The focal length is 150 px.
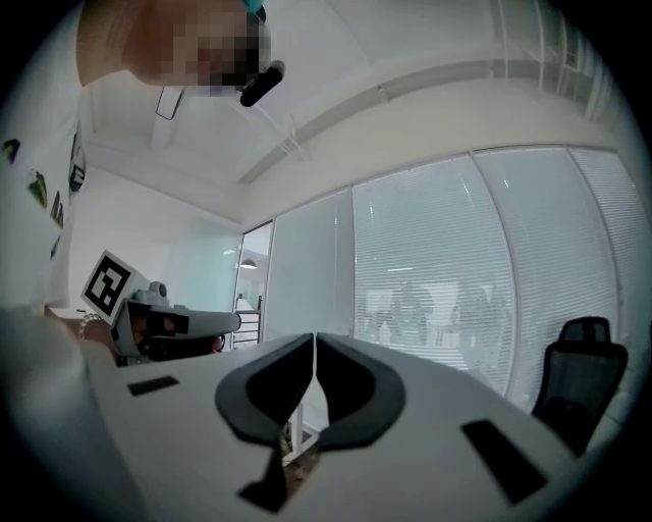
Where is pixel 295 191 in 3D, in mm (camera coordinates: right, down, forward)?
(-379, -900, 1901)

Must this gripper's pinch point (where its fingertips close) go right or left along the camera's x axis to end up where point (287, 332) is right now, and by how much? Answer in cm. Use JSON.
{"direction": "left", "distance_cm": 38.5}

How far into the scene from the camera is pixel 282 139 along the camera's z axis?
1.897 meters

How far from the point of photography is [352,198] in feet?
4.578

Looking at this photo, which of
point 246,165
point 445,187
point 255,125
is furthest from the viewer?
point 246,165

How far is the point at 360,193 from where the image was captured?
4.461 ft

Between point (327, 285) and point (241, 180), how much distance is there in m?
2.881

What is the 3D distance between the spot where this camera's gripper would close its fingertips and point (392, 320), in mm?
1073

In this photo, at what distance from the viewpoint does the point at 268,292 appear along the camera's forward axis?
1.837 m

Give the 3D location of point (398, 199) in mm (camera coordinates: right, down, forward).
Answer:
(599, -489, 1129)

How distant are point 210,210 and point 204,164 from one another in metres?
0.913

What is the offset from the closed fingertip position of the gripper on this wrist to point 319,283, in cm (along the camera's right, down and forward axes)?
(-4.4, 17.3, 131.4)

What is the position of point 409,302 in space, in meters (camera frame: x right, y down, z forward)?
(0.573, 0.290, 0.951)

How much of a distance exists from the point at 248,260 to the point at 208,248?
703 millimetres

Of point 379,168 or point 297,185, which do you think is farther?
point 297,185

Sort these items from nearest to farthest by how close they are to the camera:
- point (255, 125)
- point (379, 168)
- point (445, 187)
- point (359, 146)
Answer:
point (445, 187) < point (379, 168) < point (359, 146) < point (255, 125)

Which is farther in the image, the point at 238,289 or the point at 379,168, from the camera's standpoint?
the point at 238,289

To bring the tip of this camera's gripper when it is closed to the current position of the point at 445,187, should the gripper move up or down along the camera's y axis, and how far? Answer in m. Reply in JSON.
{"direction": "up", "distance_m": 0.598}

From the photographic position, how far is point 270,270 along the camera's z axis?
189.0 centimetres

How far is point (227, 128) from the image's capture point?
1.660 m

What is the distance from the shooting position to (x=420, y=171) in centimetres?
104.8

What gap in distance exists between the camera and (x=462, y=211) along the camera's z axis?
2.724 feet

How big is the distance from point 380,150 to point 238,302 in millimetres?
2985

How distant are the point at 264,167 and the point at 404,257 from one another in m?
2.830

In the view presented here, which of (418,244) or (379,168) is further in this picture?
(379,168)

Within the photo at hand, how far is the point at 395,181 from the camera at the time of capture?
116.5 centimetres

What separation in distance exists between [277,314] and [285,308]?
0.159m
